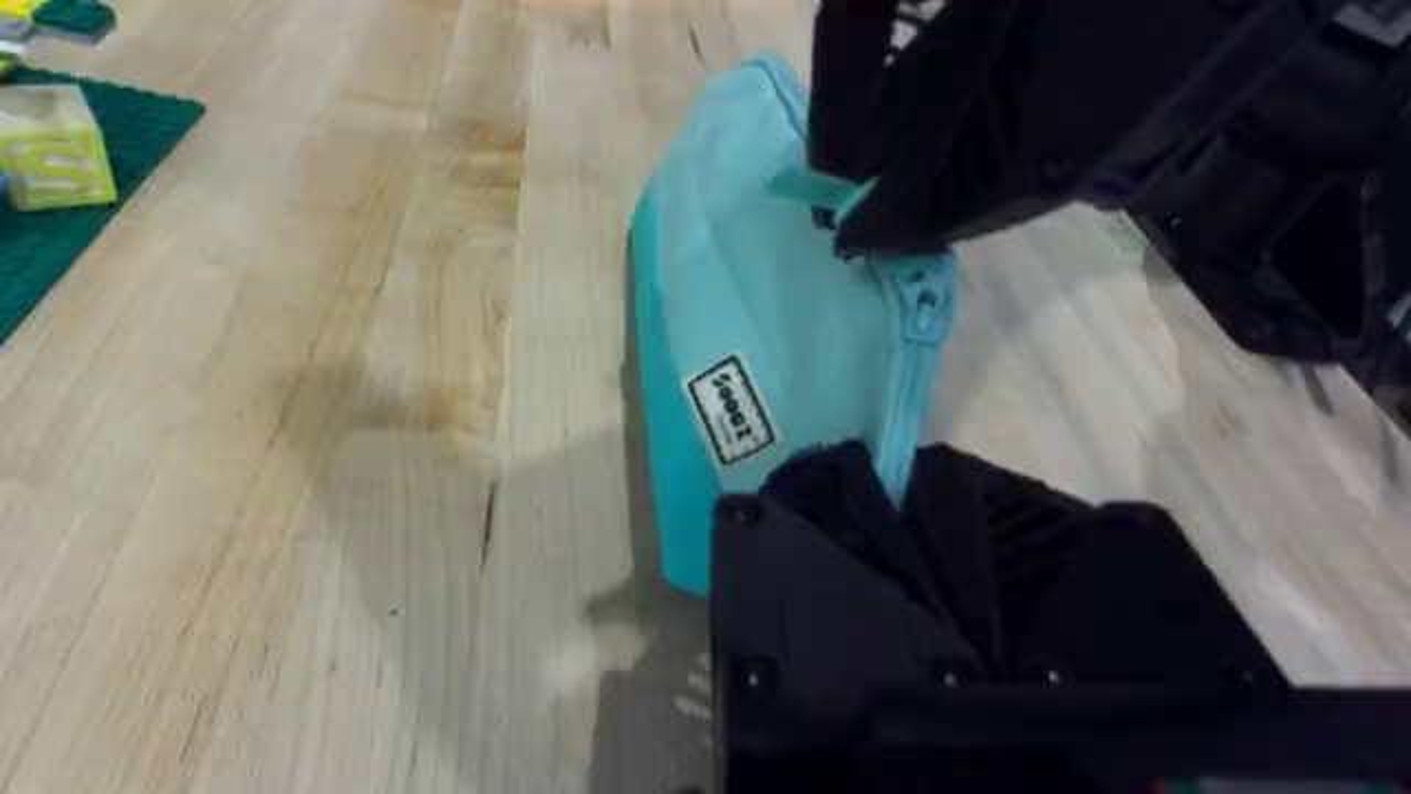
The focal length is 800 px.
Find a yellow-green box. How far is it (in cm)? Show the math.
Position in the image: (49, 146)
Endpoints: (52, 83), (60, 209)
Apparent size = √((60 - 52)² + (209 - 83)²) = 126 px
Actual size ≈ 4.2 cm
Distance from the camera = focal length × actual size / apparent size = 800 × 4.2 / 126 = 26.7 cm
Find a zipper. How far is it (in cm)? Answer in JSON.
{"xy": [909, 365], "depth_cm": 18.9}
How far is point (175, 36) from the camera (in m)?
0.38
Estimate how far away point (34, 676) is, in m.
0.18
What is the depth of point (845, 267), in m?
0.19
